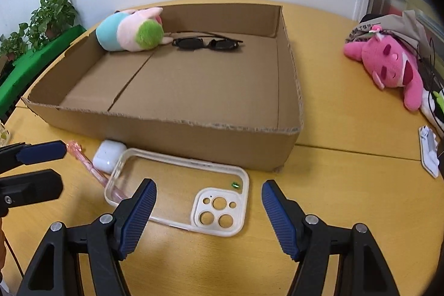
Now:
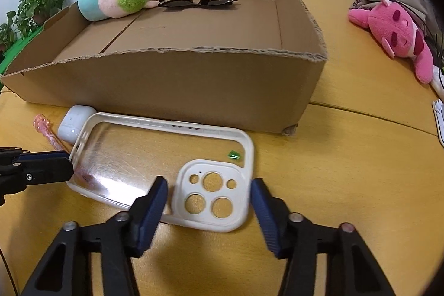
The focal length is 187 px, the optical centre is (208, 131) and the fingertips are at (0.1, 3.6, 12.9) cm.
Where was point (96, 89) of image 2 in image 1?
[124, 129]
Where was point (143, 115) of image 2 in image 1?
[166, 152]
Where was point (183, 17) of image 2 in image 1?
[195, 59]
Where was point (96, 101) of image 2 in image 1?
[126, 138]
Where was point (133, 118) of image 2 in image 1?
[159, 155]
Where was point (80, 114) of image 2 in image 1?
[113, 149]
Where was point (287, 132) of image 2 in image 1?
[276, 170]
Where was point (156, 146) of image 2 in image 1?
[178, 176]
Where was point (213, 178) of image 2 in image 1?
[219, 200]
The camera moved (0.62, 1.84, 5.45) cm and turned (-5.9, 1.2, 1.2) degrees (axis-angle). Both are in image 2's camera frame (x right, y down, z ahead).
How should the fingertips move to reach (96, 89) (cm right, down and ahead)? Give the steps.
In image 1: (124, 129)
Lens distortion: too large to triangulate
Estimated depth ≈ 12.9 cm
Right of the camera ≈ -9.1 cm
Down from the camera ≈ -3.4 cm
From the fingertips = (right, down, depth) - fingertips = (-9.1, -3.4, 12.9) - (0.1, 3.6, 12.9) = (-9.2, -7.0, 0.0) cm
If I closed now, would that point be between the fingertips? no
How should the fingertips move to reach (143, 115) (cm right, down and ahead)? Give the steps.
In image 1: (166, 152)
Lens distortion: too large to triangulate
Estimated depth ≈ 15.8 cm
Right of the camera ≈ -5.8 cm
Down from the camera ≈ -1.4 cm
From the fingertips = (right, down, depth) - fingertips = (-5.8, -1.4, 15.8) - (0.1, 3.6, 12.9) = (-5.9, -5.0, 2.9) cm
If I closed now, would that point be between the fingertips? no
